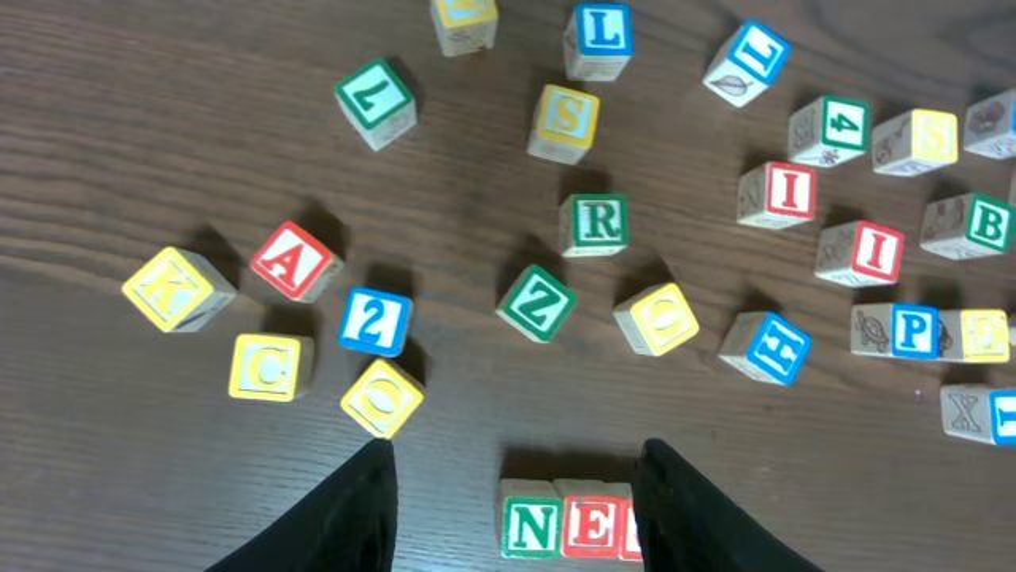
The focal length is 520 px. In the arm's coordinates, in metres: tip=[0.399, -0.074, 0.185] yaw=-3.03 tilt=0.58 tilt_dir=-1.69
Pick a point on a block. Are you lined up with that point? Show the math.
Block: pixel (178, 288)
Where the gripper would land: (456, 385)
Gap right in the image ≈ -0.133 m
Gap up in the image ≈ 0.047 m
Image right, in the arm's axes = (cos(yaw), sin(yaw)) = (cos(-3.03), sin(-3.03)) = (-0.994, -0.111)
Image up, in the arm's axes = (-sin(yaw), cos(yaw)) = (0.111, -0.994)
Move = gap right × image right + gap up × image up = -0.133 × (-0.994, -0.111) + 0.047 × (0.111, -0.994) = (0.137, -0.032) m
Target = tip + move = (0.399, -0.074) + (0.137, -0.032) = (0.536, -0.106) m
Length of the move = √(0.137² + (-0.032)²) = 0.141 m
Lined up (within 0.02 m)? 0.141 ≥ 0.02, so no
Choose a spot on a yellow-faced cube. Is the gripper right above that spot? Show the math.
Yellow-faced cube: pixel (383, 399)
Where the gripper would land: (456, 385)
Gap right in the image ≈ -0.036 m
Gap up in the image ≈ -0.005 m
Image right, in the arm's axes = (cos(yaw), sin(yaw)) = (cos(-3.03), sin(-3.03)) = (-0.994, -0.111)
Image up, in the arm's axes = (-sin(yaw), cos(yaw)) = (0.111, -0.994)
Move = gap right × image right + gap up × image up = -0.036 × (-0.994, -0.111) + (-0.005) × (0.111, -0.994) = (0.035, 0.009) m
Target = tip + move = (0.399, -0.074) + (0.035, 0.009) = (0.434, -0.065) m
Length of the move = √(0.035² + 0.009²) = 0.036 m
Lined up (within 0.02 m)? 0.036 ≥ 0.02, so no
